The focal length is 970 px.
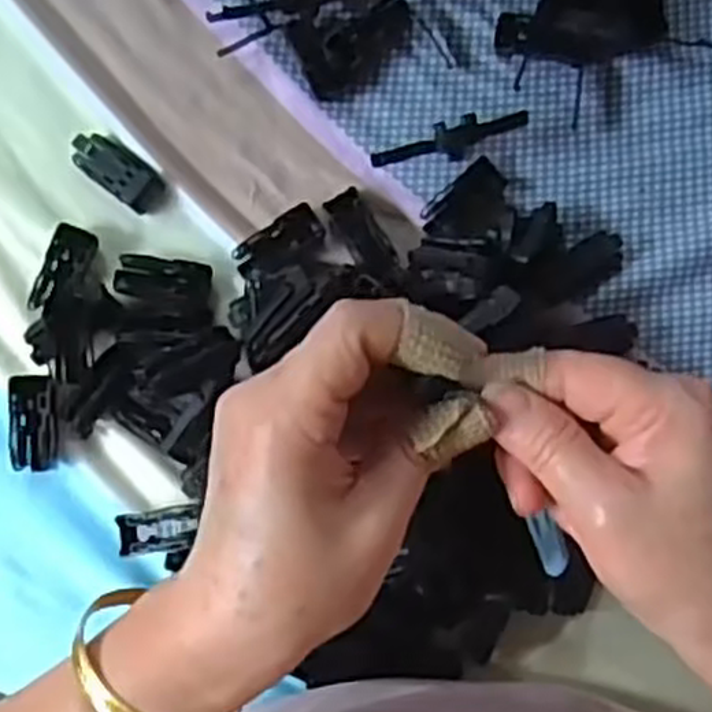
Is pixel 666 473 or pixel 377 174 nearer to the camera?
pixel 666 473

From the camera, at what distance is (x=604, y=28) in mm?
476

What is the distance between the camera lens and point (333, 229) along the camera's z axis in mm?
497

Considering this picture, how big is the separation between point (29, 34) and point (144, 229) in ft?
0.40

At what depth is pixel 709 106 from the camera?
510mm

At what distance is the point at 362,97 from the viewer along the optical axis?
509mm

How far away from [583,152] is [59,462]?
31.4 centimetres

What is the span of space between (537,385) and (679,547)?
6.3 cm

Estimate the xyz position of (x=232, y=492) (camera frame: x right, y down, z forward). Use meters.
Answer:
(-0.035, 0.038, 0.276)

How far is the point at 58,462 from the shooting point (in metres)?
0.49

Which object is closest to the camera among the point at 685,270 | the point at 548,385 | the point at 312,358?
the point at 312,358

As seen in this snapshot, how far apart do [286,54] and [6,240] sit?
0.572ft

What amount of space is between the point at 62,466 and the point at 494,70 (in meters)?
0.30

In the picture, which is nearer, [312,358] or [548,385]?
[312,358]

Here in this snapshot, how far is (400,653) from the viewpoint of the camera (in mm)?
468

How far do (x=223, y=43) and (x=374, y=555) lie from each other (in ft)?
1.09

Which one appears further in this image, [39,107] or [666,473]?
[39,107]

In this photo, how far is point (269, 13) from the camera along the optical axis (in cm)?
50.6

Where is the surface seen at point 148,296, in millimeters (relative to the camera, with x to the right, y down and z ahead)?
(-103, -30, 488)

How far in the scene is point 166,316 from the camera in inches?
19.08

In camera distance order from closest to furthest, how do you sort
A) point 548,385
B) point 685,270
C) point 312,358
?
point 312,358 → point 548,385 → point 685,270

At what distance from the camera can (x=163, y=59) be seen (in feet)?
1.68

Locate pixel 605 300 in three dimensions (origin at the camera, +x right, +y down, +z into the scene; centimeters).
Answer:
(13.0, -2.9, 49.9)
